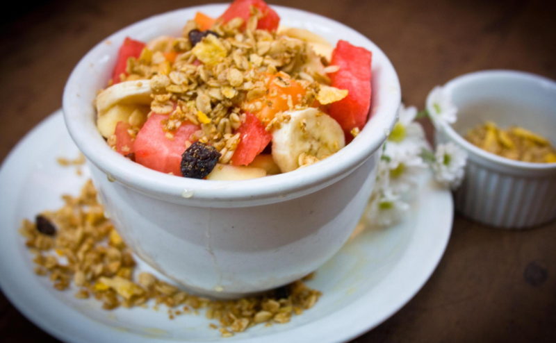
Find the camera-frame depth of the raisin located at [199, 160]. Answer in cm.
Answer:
about 28.5 centimetres
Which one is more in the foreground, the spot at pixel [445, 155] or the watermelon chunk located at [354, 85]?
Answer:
the watermelon chunk located at [354, 85]
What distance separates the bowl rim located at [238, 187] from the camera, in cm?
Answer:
about 27.2 centimetres
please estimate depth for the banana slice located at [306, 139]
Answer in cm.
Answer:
about 29.5 centimetres
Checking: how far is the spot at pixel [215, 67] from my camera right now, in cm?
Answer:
about 31.3 centimetres
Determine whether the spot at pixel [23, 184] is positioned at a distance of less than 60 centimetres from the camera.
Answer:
yes
